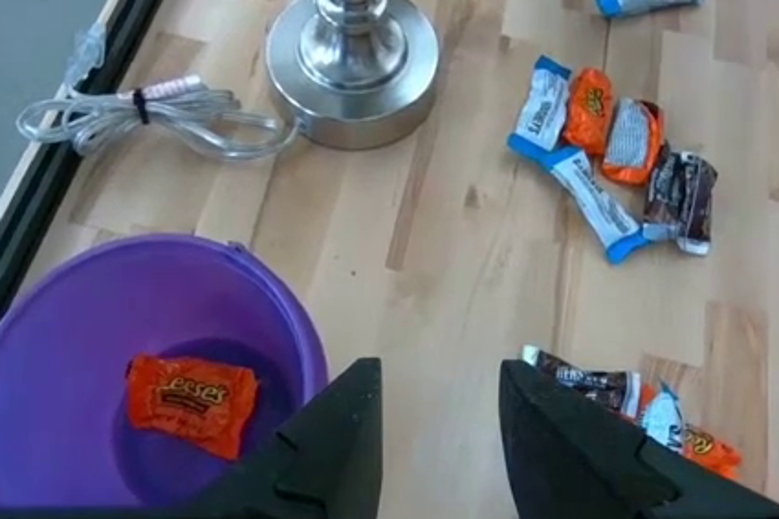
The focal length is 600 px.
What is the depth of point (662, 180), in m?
0.42
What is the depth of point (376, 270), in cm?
40.3
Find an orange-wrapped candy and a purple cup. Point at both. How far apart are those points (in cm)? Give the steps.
Orange-wrapped candy: pixel (189, 400), depth ≈ 34.8 cm
Purple cup: pixel (55, 386), depth ≈ 29.9 cm
Gap across the image ≈ 5.4 cm
Depth gap = 34.8 - 29.9 = 4.9 cm
Total distance = sqrt(gap across the image^2 + depth gap^2) = sqrt(5.4^2 + 4.9^2) = 7.3 cm
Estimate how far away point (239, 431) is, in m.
0.34
